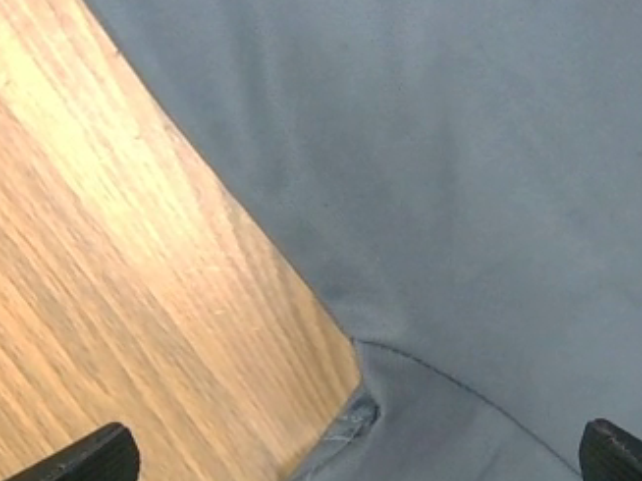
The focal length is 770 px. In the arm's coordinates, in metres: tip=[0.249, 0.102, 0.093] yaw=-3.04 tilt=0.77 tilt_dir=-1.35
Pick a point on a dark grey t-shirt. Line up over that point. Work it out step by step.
Dark grey t-shirt: at (564, 118)
Going straight down, the gripper lands at: (392, 377)
Error right in the picture ≈ 0.048 m
Error up in the picture ≈ 0.073 m
Picture right, in the arm's axes = (cos(yaw), sin(yaw)) = (cos(-3.04), sin(-3.04)) = (-0.995, -0.101)
Picture up, in the arm's axes = (-sin(yaw), cos(yaw)) = (0.101, -0.995)
Move = error right × picture right + error up × picture up = 0.048 × (-0.995, -0.101) + 0.073 × (0.101, -0.995) = (-0.040, -0.077) m
New position = tip + move = (0.249, 0.102) + (-0.040, -0.077) = (0.209, 0.025) m
Length of the move = √((-0.040)² + (-0.077)²) = 0.087 m
Already lined up (within 0.02 m)? 0.087 ≥ 0.02, so no
